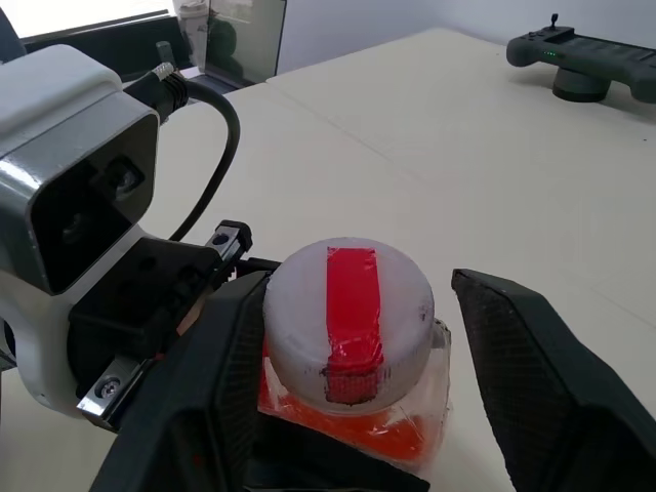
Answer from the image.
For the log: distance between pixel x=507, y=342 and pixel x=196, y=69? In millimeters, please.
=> 1183 millimeters
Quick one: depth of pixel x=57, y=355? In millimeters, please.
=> 114 millimeters
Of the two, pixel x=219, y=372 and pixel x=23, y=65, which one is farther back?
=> Pixel x=23, y=65
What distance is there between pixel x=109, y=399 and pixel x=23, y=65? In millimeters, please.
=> 87 millimeters
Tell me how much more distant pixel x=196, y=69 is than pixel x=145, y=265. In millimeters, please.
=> 957 millimeters
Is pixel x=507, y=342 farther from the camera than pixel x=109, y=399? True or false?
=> False
